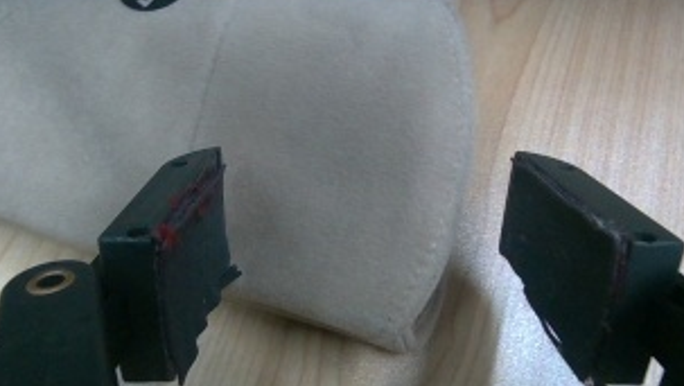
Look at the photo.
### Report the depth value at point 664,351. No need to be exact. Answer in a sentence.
It's about 0.07 m away.

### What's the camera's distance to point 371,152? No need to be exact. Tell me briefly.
0.11 m, roughly.

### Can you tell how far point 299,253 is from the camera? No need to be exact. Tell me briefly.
Roughly 0.10 m.

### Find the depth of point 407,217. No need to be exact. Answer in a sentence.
Point 407,217 sits about 0.10 m away.

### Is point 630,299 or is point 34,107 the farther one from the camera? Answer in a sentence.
Point 34,107 is farther.

